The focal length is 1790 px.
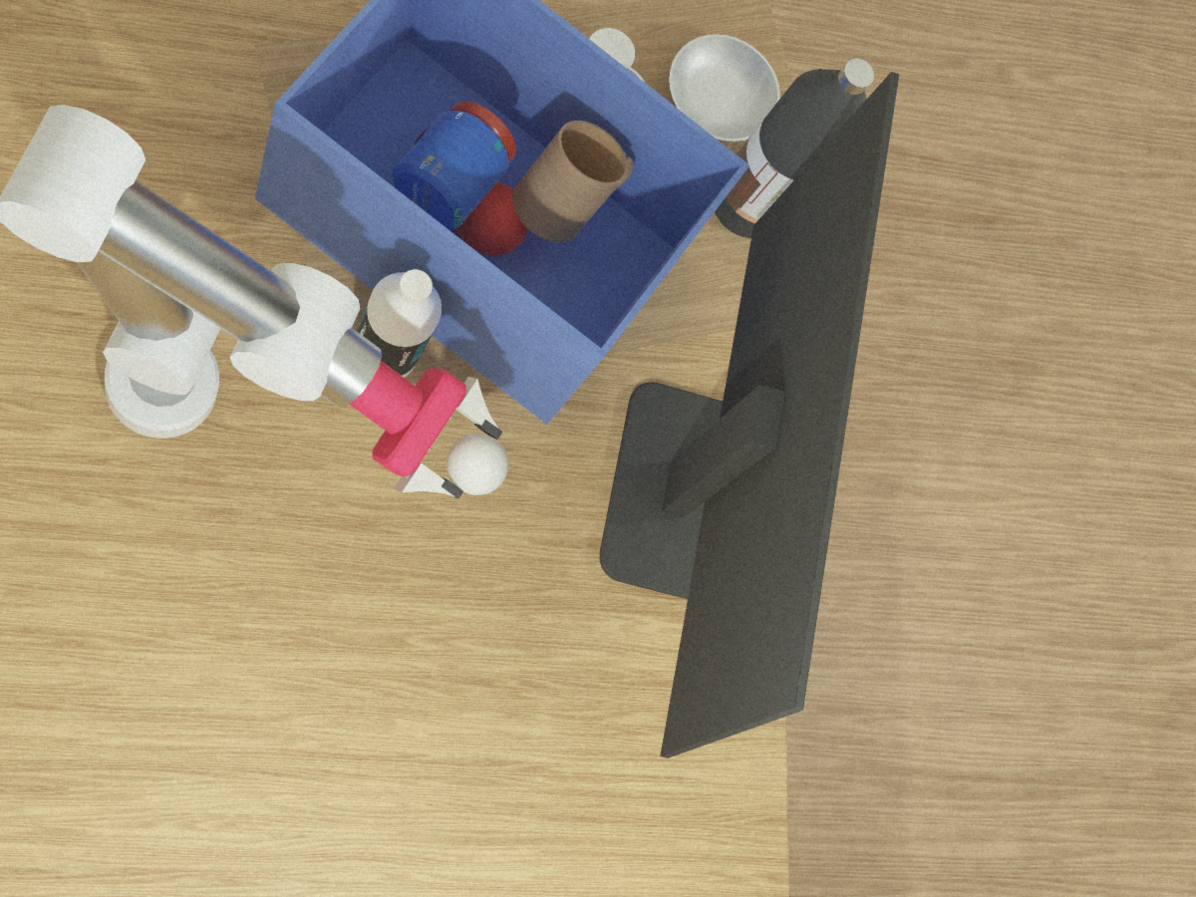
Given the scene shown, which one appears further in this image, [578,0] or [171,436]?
[578,0]

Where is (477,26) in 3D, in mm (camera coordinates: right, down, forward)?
(-123, -431, 1826)

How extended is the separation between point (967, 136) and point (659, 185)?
1182mm

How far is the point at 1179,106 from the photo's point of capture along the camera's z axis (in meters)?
3.022

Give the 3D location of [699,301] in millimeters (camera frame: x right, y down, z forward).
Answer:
(110, -160, 1941)

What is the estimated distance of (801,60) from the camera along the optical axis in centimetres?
284.8

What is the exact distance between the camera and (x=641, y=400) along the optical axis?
188.2 cm

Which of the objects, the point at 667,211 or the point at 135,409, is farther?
the point at 667,211

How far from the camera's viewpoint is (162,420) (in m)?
1.717

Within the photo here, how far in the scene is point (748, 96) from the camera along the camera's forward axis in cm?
202.1

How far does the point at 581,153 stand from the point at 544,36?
128 mm

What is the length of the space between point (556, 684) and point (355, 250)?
0.479 m

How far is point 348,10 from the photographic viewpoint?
1.925m

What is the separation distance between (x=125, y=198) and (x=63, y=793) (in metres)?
0.583

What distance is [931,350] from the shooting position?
9.080ft

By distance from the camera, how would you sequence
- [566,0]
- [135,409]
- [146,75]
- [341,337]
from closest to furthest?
[341,337] → [135,409] → [146,75] → [566,0]

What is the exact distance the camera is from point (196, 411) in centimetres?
172.8
